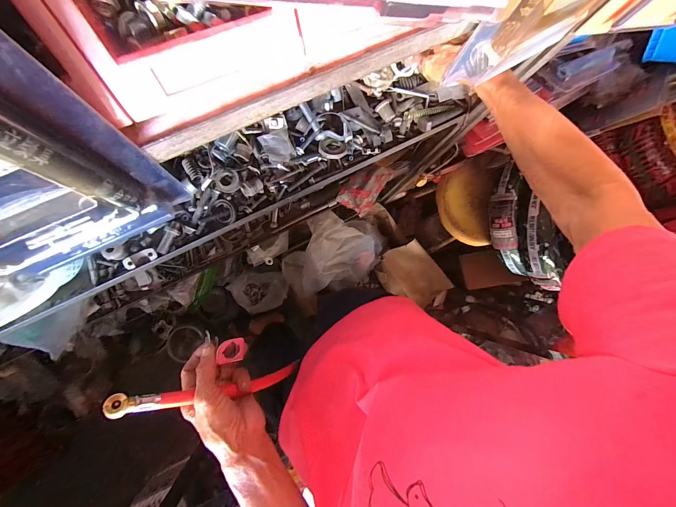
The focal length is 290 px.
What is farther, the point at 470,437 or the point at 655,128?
the point at 655,128

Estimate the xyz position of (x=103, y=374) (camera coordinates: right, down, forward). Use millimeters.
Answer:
(-806, 415, 994)

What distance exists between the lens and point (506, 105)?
324mm

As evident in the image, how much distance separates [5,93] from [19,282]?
319 millimetres

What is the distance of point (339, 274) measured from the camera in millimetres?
1064

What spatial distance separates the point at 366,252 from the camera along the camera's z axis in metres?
1.021

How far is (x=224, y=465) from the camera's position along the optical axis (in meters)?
0.286

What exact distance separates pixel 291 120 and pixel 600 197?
406 mm

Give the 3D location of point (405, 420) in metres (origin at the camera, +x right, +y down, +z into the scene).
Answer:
(0.059, 0.146, 0.253)

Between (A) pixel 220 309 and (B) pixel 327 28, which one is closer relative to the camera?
(B) pixel 327 28

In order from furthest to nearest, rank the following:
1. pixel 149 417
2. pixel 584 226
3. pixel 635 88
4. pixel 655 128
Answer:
pixel 149 417 → pixel 655 128 → pixel 635 88 → pixel 584 226

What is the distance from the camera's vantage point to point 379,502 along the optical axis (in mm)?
213

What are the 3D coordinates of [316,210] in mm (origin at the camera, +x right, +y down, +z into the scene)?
(-55, -107, 726)

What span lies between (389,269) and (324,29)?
0.943 meters

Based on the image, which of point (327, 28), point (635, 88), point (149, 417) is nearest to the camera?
point (327, 28)

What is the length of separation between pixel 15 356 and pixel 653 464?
94.9 centimetres

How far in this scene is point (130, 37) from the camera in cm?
15.1

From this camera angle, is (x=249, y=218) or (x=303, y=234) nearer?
(x=249, y=218)

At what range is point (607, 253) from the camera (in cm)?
21.0

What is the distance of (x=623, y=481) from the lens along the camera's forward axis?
0.437ft

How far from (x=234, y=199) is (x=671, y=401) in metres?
0.467

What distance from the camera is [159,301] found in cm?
84.2

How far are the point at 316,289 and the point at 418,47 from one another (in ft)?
2.504
